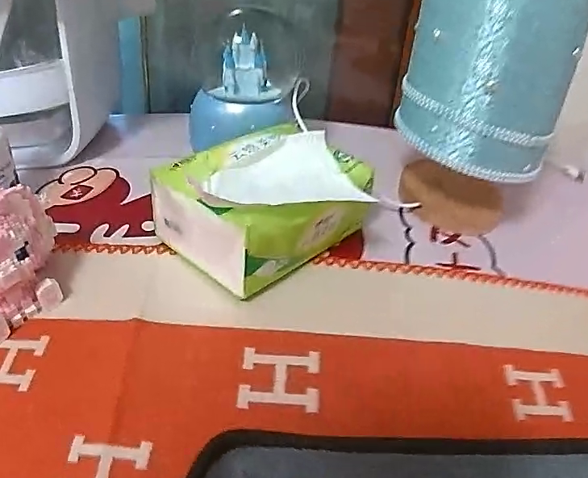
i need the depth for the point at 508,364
about 31.1 centimetres
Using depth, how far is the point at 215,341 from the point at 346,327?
about 8.6 centimetres
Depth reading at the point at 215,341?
about 30.1 centimetres
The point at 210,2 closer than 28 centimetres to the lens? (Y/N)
N
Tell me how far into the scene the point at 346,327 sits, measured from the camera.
about 32.1 centimetres
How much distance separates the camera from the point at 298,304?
about 33.2 centimetres
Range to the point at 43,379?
about 26.3 centimetres
